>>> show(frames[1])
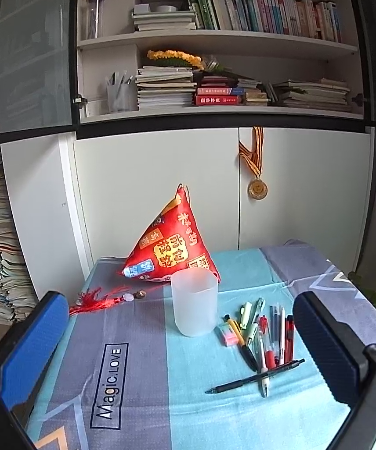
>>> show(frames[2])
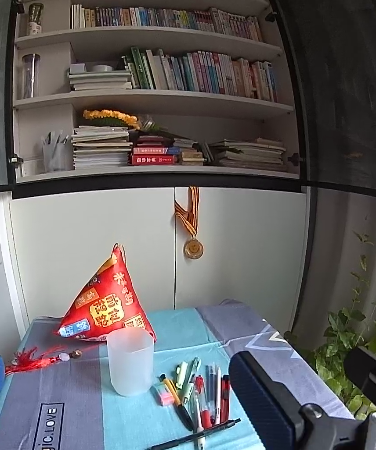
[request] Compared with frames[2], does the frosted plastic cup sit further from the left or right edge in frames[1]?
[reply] Left
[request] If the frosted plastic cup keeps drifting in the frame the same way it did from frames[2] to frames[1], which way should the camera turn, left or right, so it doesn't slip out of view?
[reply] Right
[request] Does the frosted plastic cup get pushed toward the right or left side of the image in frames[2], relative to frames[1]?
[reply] Left
